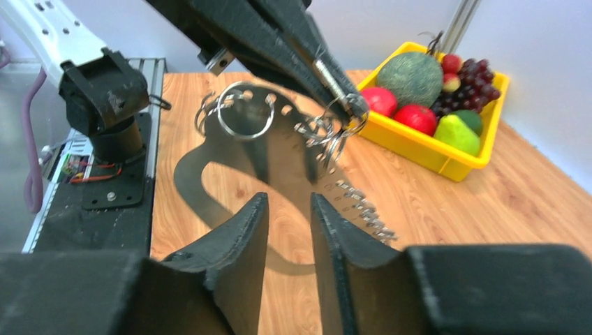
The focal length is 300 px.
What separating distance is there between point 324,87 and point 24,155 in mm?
487

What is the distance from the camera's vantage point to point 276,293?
333 mm

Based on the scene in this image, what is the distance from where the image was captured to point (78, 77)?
315mm

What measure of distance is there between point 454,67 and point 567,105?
221 mm

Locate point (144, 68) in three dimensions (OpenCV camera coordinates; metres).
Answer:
(-0.312, -0.203, 0.624)

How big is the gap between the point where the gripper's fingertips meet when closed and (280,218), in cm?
26.2

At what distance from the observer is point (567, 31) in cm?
55.1

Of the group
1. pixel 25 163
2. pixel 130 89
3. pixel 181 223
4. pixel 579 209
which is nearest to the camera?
pixel 130 89

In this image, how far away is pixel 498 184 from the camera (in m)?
0.51

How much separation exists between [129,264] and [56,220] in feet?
1.39

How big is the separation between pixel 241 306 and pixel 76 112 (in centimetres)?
36.7

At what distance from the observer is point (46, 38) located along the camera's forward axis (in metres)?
0.31

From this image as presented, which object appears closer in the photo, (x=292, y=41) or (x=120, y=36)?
(x=292, y=41)

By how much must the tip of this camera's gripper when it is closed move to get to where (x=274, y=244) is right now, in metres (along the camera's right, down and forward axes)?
(-0.018, 0.081, 0.228)

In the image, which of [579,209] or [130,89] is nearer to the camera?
[130,89]

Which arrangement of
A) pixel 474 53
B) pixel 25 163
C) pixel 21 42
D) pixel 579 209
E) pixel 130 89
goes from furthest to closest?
pixel 474 53 > pixel 21 42 > pixel 579 209 > pixel 25 163 > pixel 130 89

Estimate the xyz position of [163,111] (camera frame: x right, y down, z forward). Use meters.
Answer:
(-0.234, -0.098, 0.540)

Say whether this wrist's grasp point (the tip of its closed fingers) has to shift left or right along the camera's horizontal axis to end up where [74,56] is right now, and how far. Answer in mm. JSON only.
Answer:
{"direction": "left", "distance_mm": 232}

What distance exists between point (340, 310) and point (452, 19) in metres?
0.90

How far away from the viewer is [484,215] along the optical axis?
17.81 inches

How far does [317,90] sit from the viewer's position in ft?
0.48

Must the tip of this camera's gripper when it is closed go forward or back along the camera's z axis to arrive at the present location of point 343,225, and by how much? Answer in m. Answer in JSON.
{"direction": "back", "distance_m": 0.050}

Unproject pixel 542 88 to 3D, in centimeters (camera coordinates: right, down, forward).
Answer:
(50.5, -15.6, 60.0)

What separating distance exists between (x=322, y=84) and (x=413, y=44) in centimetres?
69.9

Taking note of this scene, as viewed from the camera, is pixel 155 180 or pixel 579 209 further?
pixel 579 209

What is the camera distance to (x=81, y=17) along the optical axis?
574 mm

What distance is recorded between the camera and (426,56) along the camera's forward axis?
53.7 cm
